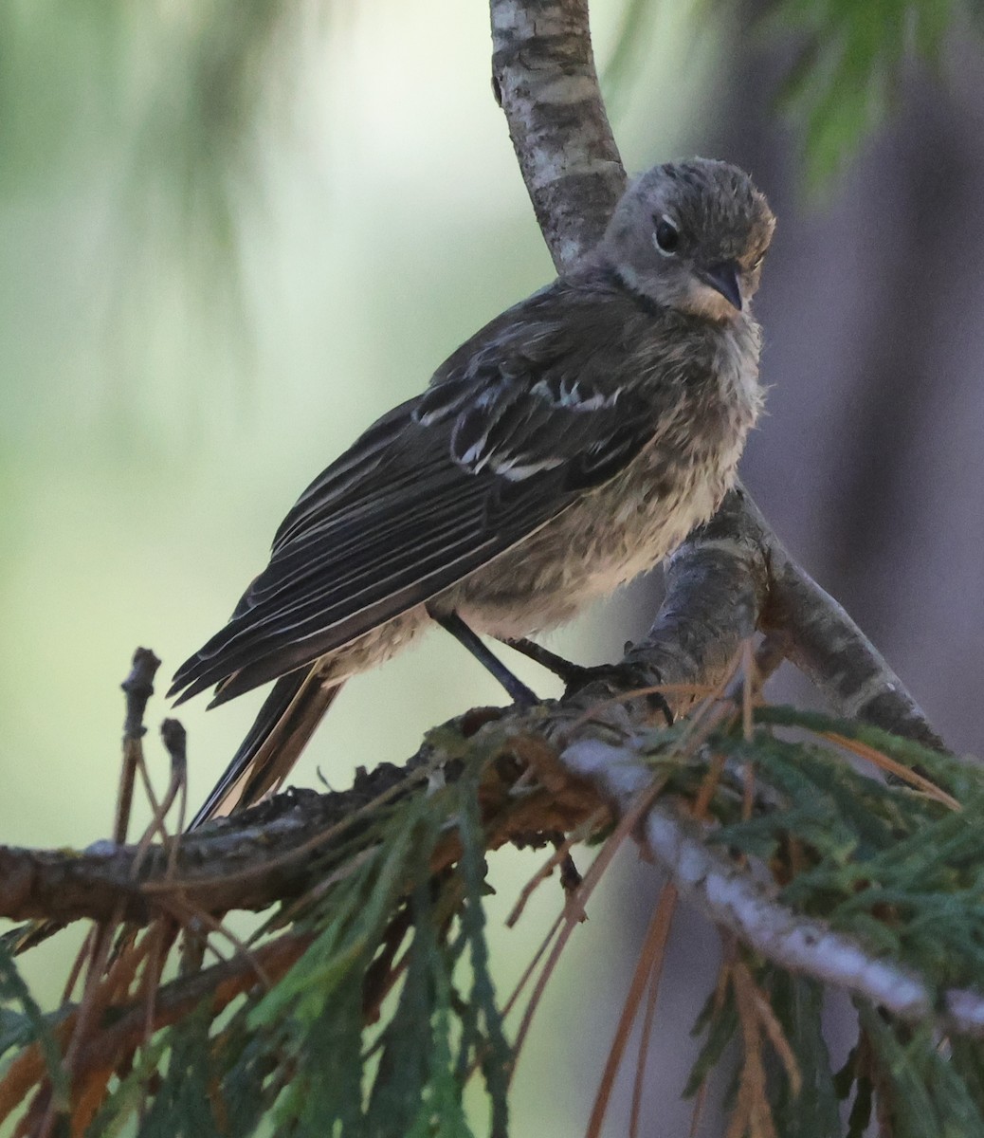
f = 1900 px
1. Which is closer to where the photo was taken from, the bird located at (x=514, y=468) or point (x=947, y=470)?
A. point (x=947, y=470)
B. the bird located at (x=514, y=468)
B.
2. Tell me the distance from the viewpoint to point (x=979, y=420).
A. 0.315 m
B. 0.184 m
A.
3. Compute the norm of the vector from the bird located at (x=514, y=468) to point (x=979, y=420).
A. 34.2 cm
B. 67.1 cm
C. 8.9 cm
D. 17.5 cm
C.
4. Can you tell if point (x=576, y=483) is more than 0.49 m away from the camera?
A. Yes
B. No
B.
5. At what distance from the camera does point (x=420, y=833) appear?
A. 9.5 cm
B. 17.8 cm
B.
